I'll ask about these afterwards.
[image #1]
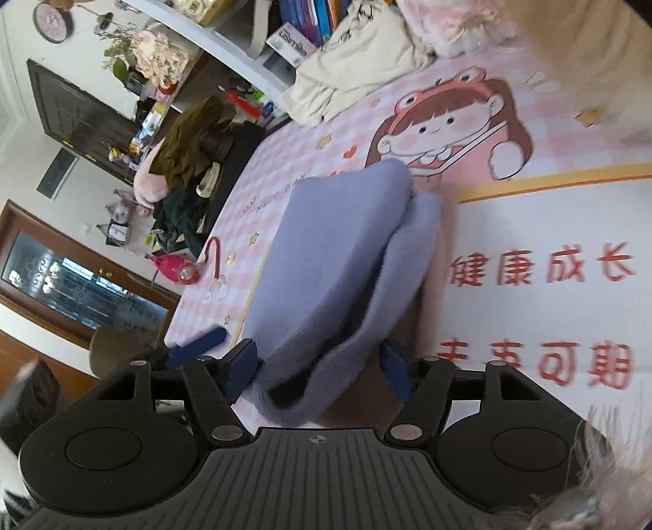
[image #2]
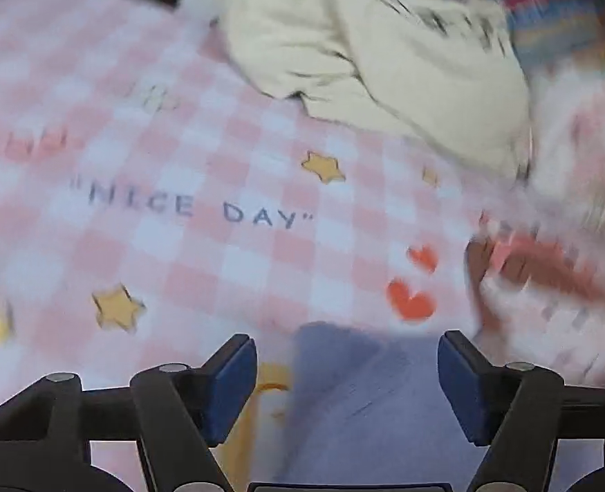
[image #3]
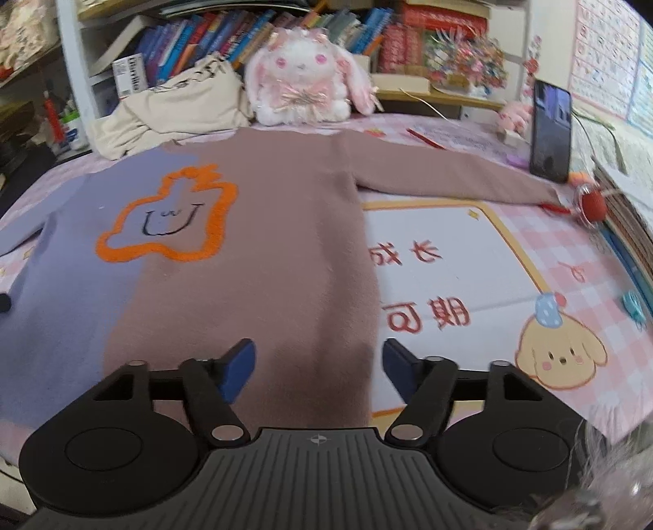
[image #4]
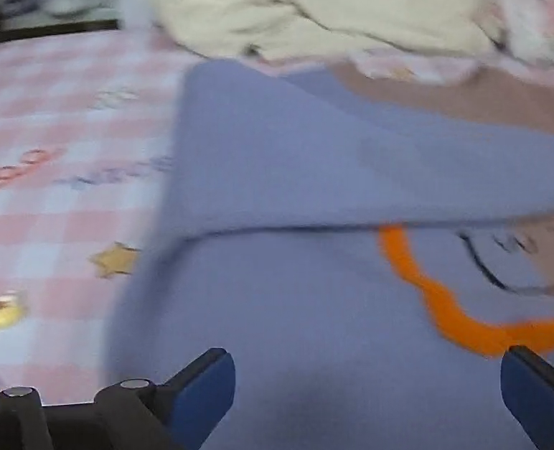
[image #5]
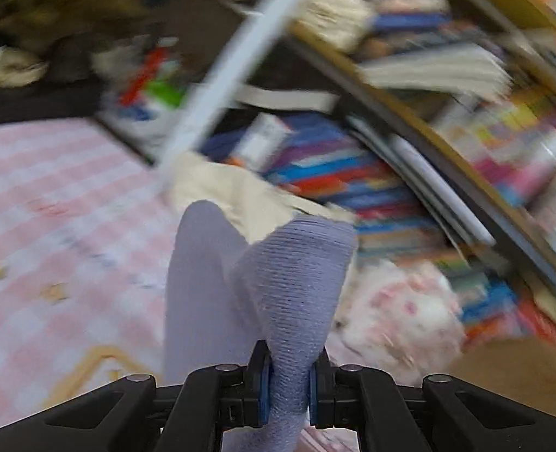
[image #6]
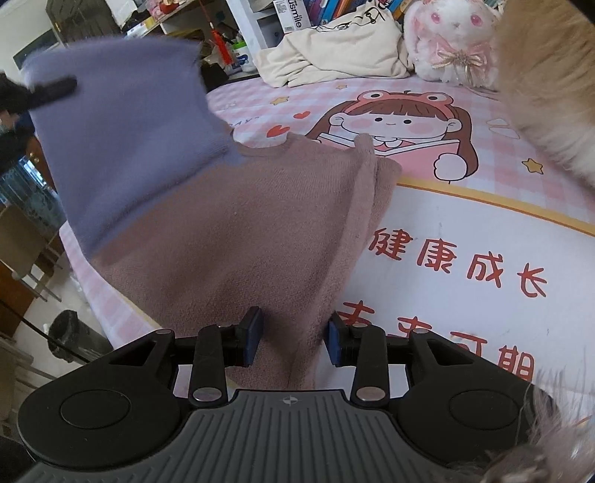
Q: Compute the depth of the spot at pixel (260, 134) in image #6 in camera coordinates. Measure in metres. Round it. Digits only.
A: 0.37
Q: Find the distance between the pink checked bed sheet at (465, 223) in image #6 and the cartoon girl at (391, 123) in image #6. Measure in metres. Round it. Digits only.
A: 0.17
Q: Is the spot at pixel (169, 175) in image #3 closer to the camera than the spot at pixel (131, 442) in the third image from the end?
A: nope
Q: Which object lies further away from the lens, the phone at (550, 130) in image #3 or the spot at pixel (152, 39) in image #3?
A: spot at pixel (152, 39) in image #3
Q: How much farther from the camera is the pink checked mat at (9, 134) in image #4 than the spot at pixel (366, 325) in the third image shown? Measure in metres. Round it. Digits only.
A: 0.18
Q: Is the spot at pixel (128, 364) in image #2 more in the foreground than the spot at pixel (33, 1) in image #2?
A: yep
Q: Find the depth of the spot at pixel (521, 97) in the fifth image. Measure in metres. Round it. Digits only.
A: 0.57
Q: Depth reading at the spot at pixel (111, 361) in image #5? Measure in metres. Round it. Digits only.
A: 0.31
